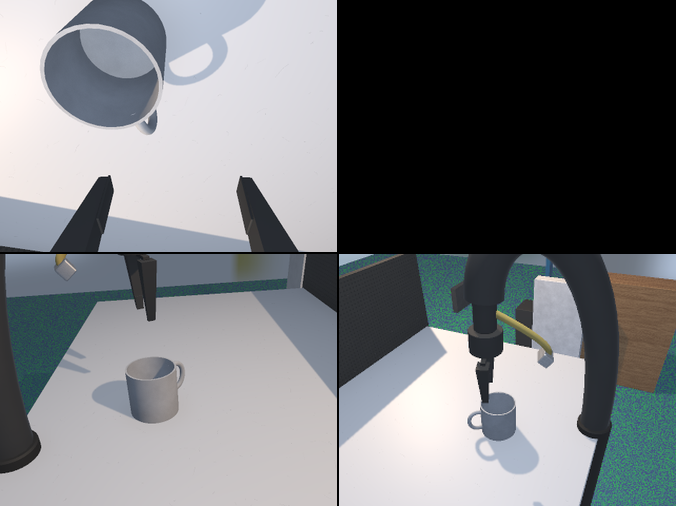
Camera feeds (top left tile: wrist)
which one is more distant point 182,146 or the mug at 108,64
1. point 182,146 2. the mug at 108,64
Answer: 1. point 182,146
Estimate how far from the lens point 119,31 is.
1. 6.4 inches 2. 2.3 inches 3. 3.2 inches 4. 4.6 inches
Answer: 1. 6.4 inches
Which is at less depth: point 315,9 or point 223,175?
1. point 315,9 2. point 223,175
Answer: 1. point 315,9
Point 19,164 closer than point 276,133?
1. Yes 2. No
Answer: 2. No
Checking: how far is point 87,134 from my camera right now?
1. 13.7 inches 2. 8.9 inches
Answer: 1. 13.7 inches
